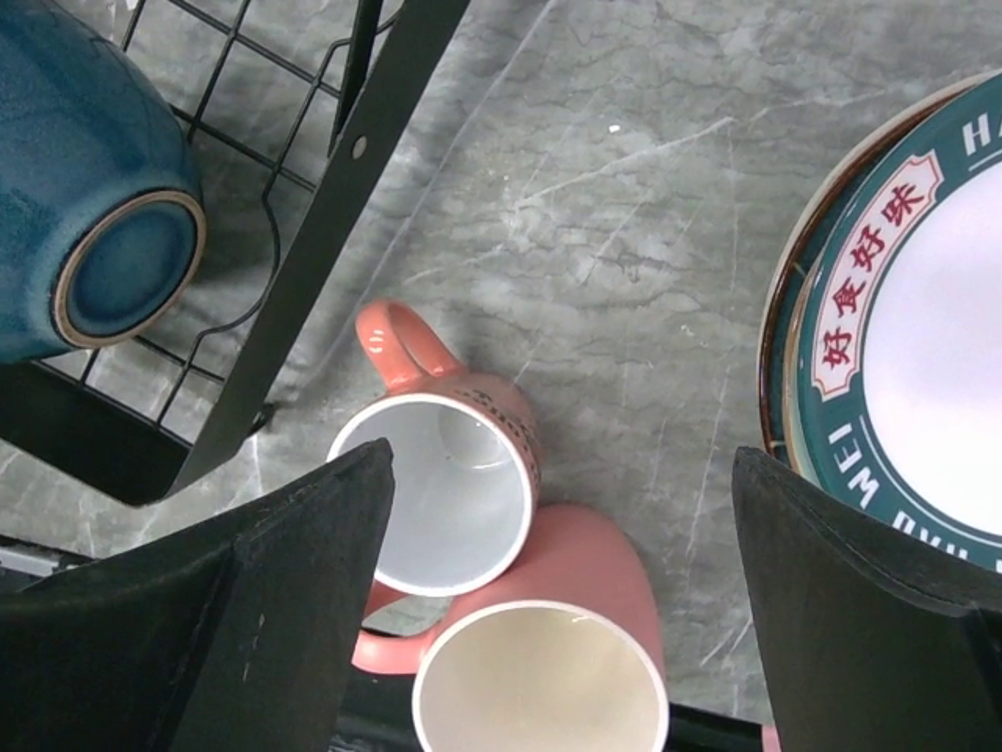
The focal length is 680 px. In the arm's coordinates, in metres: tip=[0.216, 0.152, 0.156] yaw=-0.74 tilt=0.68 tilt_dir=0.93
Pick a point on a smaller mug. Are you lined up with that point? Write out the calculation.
Smaller mug: at (473, 406)
Spot straight below the gripper: (602, 350)
Gap right in the image ≈ -0.036 m
Gap up in the image ≈ -0.004 m
Image right, in the arm's axes = (cos(yaw), sin(yaw)) = (cos(-0.74), sin(-0.74)) = (0.738, -0.674)
Image up, in the arm's axes = (-sin(yaw), cos(yaw)) = (0.674, 0.738)
Move = gap right × image right + gap up × image up = -0.036 × (0.738, -0.674) + (-0.004) × (0.674, 0.738) = (-0.029, 0.021) m
Target = tip + move = (0.216, 0.152) + (-0.029, 0.021) = (0.187, 0.173) m
Distance to move = √((-0.029)² + 0.021²) = 0.036 m
Lined up (within 0.02 m)? 0.036 ≥ 0.02, so no
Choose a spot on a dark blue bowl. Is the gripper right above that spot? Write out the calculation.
Dark blue bowl: at (54, 179)
Spot straight below the gripper: (602, 350)
Gap right in the image ≈ -0.146 m
Gap up in the image ≈ 0.064 m
Image right, in the arm's axes = (cos(yaw), sin(yaw)) = (cos(-0.74), sin(-0.74)) = (0.738, -0.674)
Image up, in the arm's axes = (-sin(yaw), cos(yaw)) = (0.674, 0.738)
Move = gap right × image right + gap up × image up = -0.146 × (0.738, -0.674) + 0.064 × (0.674, 0.738) = (-0.065, 0.146) m
Target = tip + move = (0.216, 0.152) + (-0.065, 0.146) = (0.151, 0.298) m
Distance to move = √((-0.065)² + 0.146²) = 0.160 m
Lined up (within 0.02 m)? 0.160 ≥ 0.02, so no
